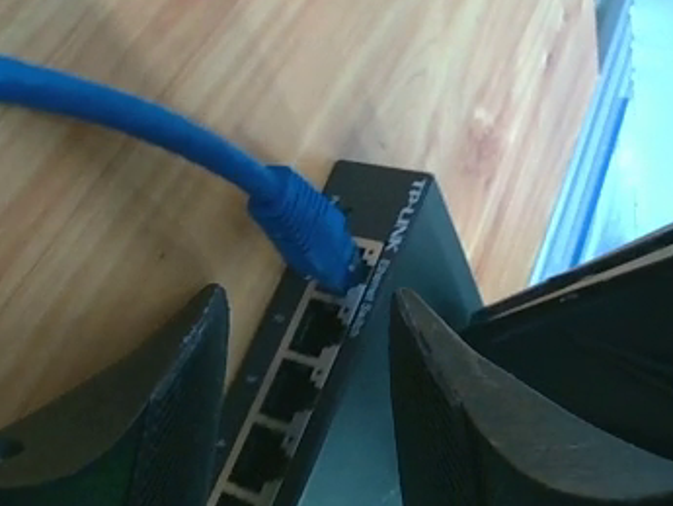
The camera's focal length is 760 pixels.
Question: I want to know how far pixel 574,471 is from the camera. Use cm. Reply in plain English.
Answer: The z-distance from the camera to pixel 574,471 is 6.8 centimetres.

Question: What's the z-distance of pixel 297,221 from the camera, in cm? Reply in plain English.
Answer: Pixel 297,221 has a depth from the camera of 14.6 centimetres.

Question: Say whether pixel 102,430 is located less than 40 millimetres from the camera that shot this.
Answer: no

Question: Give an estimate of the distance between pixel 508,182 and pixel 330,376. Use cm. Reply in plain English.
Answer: Straight-line distance, pixel 508,182 to pixel 330,376: 18.1 centimetres.

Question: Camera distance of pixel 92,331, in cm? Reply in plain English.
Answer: Seen from the camera, pixel 92,331 lies at a depth of 12.6 centimetres.

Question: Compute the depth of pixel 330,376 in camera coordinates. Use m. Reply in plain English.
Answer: The distance between the lens and pixel 330,376 is 0.159 metres.

